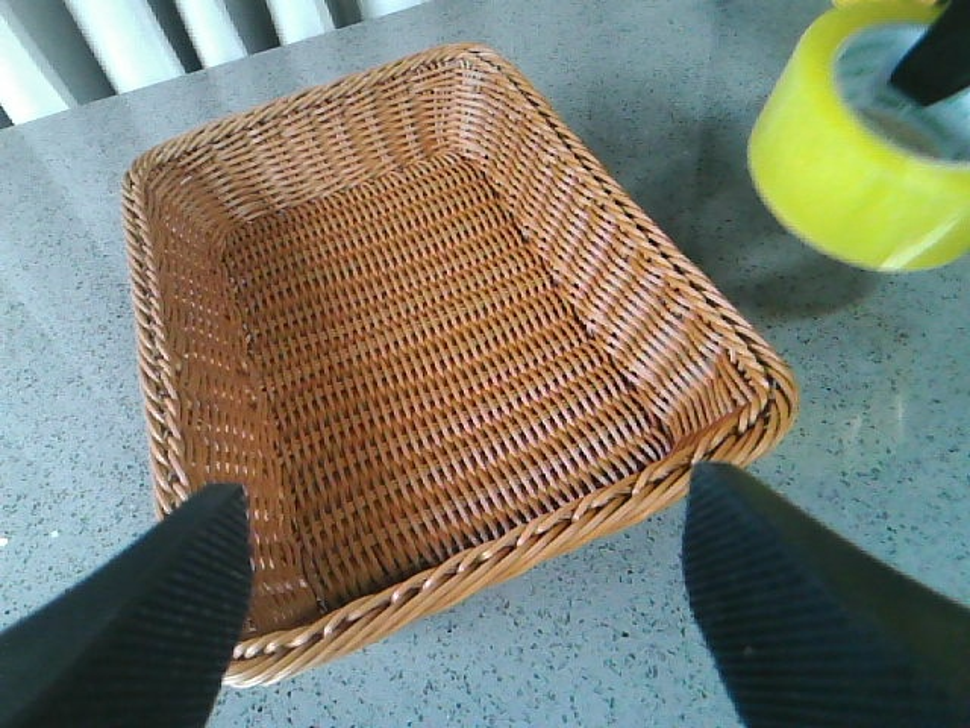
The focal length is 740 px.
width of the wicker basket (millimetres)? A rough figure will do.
240 mm
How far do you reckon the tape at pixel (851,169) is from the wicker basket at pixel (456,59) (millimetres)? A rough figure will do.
290 mm
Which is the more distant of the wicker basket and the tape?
The wicker basket
